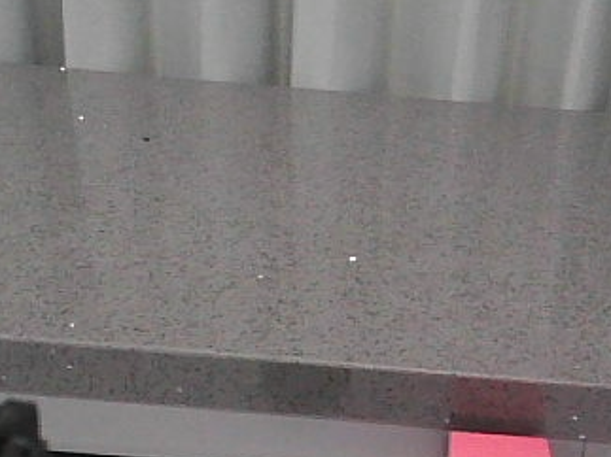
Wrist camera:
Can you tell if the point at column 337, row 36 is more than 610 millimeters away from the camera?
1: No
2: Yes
2: Yes
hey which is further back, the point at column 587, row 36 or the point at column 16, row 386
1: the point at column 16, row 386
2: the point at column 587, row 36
2: the point at column 587, row 36
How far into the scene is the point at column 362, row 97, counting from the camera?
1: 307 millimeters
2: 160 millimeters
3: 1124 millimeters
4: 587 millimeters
3: 1124 millimeters
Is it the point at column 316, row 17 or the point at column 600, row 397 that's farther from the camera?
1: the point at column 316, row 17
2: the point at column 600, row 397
1: the point at column 316, row 17
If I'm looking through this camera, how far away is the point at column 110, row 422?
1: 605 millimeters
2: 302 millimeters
1: 605 millimeters
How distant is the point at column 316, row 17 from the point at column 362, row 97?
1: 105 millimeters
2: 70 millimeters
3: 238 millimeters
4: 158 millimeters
1: 105 millimeters
